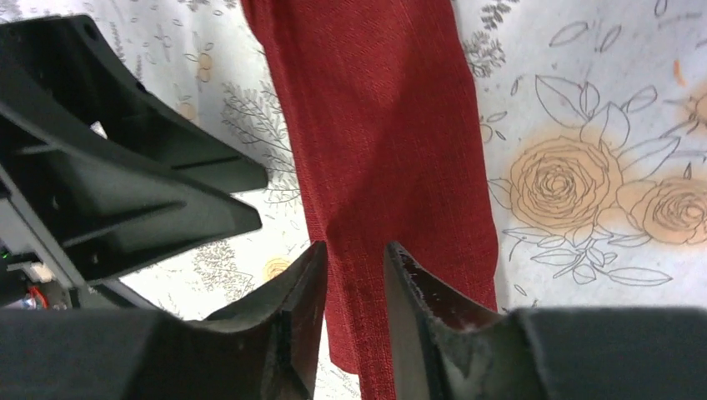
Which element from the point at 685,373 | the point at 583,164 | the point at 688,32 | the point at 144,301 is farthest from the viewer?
the point at 144,301

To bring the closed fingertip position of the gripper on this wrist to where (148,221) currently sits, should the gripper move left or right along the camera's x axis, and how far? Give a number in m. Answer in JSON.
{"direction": "left", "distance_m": 0.093}

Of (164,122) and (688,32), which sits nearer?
(688,32)

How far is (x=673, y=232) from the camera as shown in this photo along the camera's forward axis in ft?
0.445

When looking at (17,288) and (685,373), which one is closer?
(685,373)

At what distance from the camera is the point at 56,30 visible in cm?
16.2

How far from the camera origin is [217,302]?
285 mm

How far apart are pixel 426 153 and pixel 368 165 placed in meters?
0.026

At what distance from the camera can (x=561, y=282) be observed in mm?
161

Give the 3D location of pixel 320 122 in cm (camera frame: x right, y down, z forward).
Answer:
(-1.7, -3.7, 16.4)

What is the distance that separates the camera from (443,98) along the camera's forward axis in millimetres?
148

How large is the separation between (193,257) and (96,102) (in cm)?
13.5

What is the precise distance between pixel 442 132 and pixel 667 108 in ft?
0.253

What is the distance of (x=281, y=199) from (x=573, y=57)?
0.161m

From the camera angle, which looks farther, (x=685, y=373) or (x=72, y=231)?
(x=72, y=231)

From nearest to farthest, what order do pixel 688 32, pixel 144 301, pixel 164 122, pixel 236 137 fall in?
pixel 688 32 < pixel 164 122 < pixel 236 137 < pixel 144 301

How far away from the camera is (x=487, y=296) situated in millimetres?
168

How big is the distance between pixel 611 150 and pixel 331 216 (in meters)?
0.116

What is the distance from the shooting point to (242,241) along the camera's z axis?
9.71 inches

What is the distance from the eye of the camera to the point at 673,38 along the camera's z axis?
0.387 feet

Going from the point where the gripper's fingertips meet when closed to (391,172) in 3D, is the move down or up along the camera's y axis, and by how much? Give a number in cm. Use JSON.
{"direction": "up", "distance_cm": 3.2}

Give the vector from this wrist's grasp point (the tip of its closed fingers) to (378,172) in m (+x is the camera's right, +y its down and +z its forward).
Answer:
(0.010, -0.032, 0.009)

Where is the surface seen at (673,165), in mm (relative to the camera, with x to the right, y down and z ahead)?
(114, -14, 129)

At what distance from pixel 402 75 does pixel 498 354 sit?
0.132 metres

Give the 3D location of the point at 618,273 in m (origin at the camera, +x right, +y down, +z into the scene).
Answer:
(0.109, 0.029, 0.149)

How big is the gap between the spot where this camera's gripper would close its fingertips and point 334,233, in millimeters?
22

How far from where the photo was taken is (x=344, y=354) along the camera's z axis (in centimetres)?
20.2
